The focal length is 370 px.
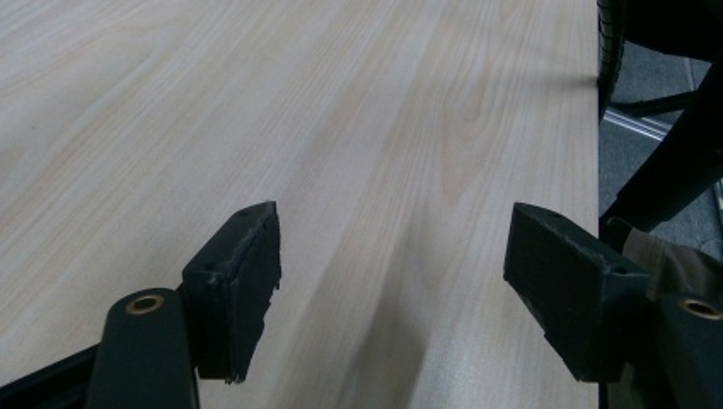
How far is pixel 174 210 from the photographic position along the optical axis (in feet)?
0.469

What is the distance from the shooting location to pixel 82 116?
0.518ft

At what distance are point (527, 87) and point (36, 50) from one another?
0.828 feet

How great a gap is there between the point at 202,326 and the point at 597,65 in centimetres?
27.2

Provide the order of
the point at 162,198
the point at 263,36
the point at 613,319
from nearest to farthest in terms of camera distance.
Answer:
1. the point at 613,319
2. the point at 162,198
3. the point at 263,36

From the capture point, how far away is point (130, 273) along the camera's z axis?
0.129 m

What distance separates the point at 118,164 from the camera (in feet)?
0.490

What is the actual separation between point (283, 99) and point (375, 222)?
0.078 metres

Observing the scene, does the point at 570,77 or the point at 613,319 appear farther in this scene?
the point at 570,77

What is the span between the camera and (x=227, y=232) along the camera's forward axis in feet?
0.269

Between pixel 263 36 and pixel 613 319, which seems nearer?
pixel 613 319

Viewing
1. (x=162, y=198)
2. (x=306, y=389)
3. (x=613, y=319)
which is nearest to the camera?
(x=613, y=319)

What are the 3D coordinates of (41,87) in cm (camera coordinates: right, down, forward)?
(-14.2, -5.2, 16.2)

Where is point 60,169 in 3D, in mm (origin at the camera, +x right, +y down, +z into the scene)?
(-118, -14, 144)

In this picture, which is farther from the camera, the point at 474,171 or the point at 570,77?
the point at 570,77

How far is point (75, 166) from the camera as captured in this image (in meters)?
0.146

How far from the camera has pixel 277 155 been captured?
0.163m

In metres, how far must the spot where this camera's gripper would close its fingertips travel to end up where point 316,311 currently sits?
0.044

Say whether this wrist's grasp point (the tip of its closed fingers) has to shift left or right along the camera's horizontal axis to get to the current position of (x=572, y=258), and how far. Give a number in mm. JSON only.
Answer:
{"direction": "right", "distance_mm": 34}

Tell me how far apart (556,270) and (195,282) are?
0.075m

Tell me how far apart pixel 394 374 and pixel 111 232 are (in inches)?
4.48

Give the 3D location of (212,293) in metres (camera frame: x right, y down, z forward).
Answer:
(-0.027, 0.016, 0.067)

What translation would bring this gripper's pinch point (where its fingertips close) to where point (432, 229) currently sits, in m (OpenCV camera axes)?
(0.020, 0.003, 0.043)

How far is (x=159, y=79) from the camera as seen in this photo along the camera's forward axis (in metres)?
0.175

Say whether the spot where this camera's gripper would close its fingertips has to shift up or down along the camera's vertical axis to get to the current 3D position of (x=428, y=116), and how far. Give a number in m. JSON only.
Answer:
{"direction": "up", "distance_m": 0.053}

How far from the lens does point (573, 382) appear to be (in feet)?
0.437
